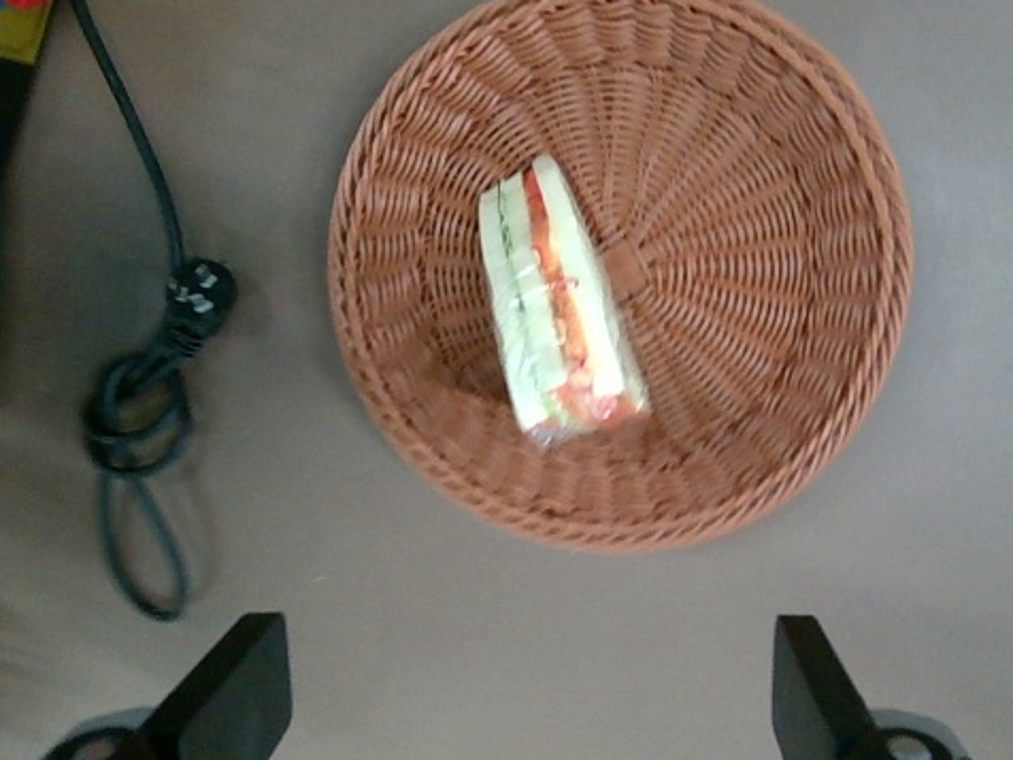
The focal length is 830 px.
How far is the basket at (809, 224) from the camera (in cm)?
42.0
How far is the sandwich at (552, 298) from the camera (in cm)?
39.5
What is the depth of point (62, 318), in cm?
48.4
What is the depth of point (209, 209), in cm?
47.0
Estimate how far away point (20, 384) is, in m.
0.49
